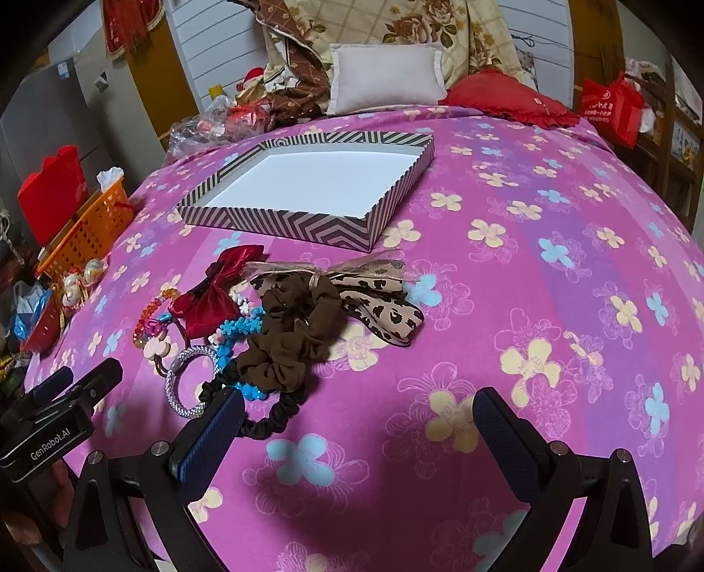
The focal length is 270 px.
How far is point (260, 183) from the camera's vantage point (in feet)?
1.23

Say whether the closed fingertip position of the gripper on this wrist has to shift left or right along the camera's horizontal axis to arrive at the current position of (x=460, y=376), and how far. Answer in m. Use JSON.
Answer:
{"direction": "right", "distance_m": 0.064}

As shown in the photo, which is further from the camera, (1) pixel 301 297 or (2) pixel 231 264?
(2) pixel 231 264

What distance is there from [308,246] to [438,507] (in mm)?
236

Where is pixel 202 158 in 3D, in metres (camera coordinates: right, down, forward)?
(-0.489, -0.498, 0.671)

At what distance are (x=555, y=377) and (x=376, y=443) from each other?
0.12 meters

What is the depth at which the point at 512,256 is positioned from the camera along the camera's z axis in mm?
203

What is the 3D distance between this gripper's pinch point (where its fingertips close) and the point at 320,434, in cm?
4.5

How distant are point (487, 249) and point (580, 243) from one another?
116 mm

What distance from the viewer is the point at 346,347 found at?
18.0 centimetres

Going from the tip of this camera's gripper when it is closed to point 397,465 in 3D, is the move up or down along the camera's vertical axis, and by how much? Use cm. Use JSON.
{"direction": "down", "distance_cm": 4.6}

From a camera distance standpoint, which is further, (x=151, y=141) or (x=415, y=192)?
(x=151, y=141)

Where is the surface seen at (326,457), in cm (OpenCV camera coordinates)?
(-1.6, 8.3, 13.9)

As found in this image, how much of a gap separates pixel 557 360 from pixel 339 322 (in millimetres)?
157

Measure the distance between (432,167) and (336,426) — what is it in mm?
334

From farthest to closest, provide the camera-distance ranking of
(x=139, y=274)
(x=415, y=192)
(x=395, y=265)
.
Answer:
1. (x=139, y=274)
2. (x=415, y=192)
3. (x=395, y=265)

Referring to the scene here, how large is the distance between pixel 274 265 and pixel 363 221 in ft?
0.25

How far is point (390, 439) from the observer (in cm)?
13.9

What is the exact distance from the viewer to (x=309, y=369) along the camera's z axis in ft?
0.57

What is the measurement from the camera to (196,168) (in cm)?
59.3

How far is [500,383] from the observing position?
14.4 cm

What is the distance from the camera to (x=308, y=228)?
236mm

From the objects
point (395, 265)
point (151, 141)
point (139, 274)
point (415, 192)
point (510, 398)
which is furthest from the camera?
point (151, 141)

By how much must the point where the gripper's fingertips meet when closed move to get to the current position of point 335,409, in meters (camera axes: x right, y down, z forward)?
(-0.012, 0.022, 0.026)

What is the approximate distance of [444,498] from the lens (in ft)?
0.37

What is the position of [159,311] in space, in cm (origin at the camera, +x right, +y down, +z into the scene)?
(-21.7, -0.1, 24.6)
